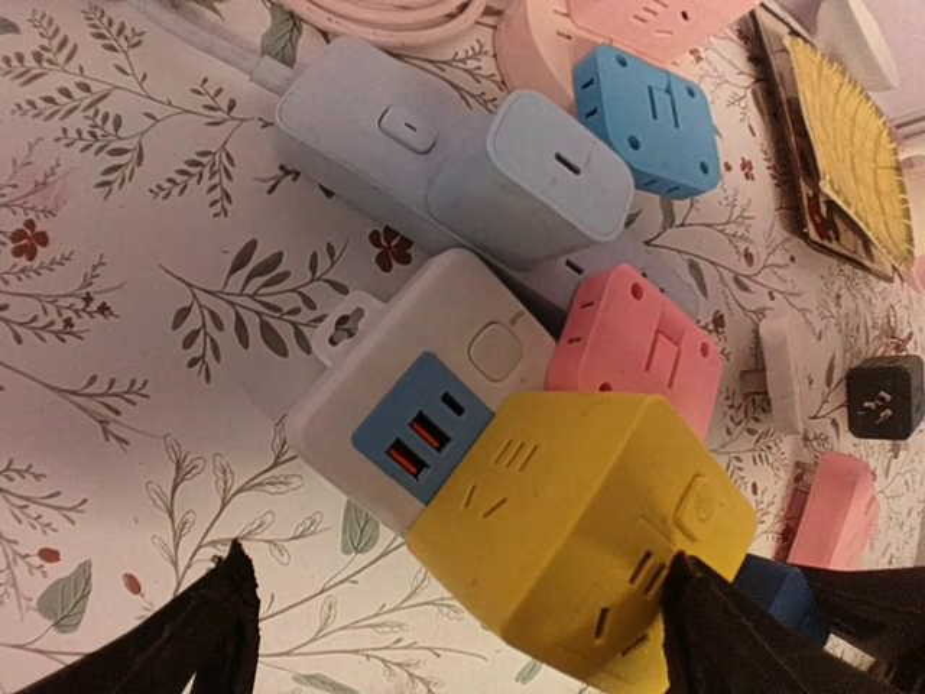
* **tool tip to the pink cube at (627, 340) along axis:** 71 millimetres
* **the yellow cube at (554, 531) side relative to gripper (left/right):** right
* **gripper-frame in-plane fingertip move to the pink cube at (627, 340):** right by 52 millimetres, up by 24 millimetres
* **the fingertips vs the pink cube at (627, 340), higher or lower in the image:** lower
